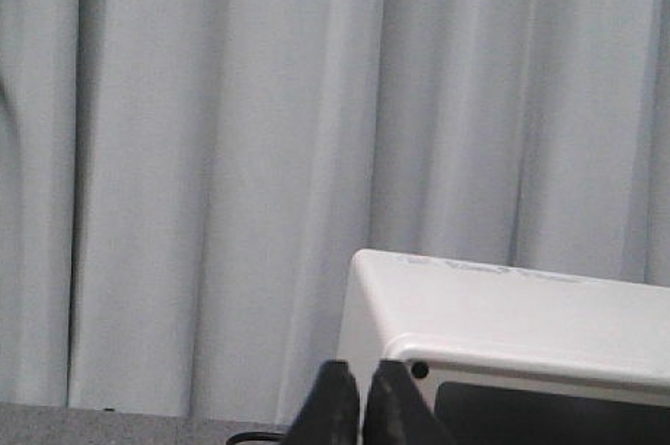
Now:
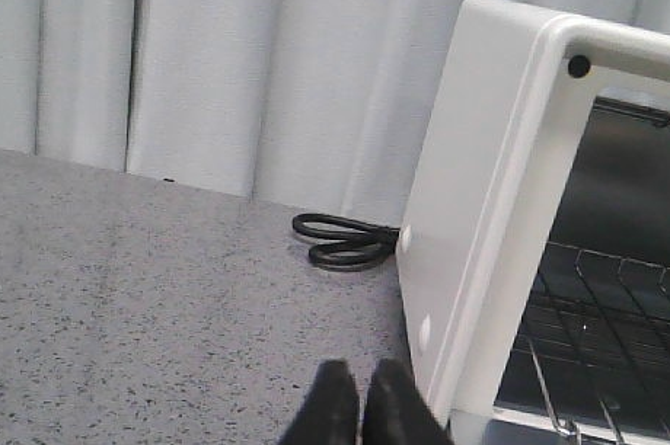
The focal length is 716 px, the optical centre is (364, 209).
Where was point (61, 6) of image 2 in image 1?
[5, 264]
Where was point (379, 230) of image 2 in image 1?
hidden
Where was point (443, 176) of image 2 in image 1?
hidden
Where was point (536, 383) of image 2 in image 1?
out of view
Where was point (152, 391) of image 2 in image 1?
out of view
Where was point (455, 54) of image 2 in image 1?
[350, 304]
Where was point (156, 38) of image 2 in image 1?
[93, 284]
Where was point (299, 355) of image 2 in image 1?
out of view
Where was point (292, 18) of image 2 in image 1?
[217, 250]
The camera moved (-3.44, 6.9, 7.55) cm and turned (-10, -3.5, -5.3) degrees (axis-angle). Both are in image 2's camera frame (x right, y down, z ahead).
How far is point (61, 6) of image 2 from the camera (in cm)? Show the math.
Same point in image 1: (5, 264)
Lens distortion: small
Without the rotation = (5, 264) rotated by (10, 3.5, 5.3) degrees = (59, 108)
Disparity in y = 108 - 6 = 102 px
Pixels from centre = 108 - 209 = -101 px
Depth = (focal length · move down - pixels from centre · move ahead) / disparity = (716 · 6.9 - (-101) · 7.55) / 102 = (4940.4 - (-762.55)) / 102 = 5702.95 / 102 = 55.9 cm
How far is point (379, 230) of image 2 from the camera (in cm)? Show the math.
Same point in image 1: hidden, so can't triangulate
Estimated depth ≈ 56.5 cm
